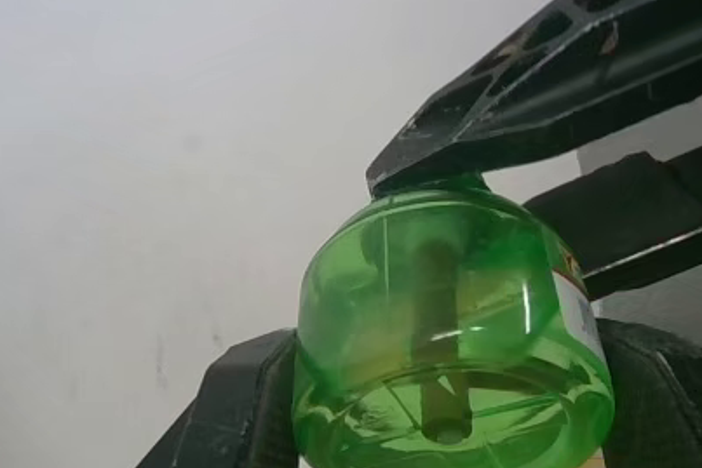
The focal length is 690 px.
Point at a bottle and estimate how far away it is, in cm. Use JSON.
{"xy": [452, 374], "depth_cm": 8.1}
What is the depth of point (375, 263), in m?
0.092
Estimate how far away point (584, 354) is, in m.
0.084
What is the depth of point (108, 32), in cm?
28.5
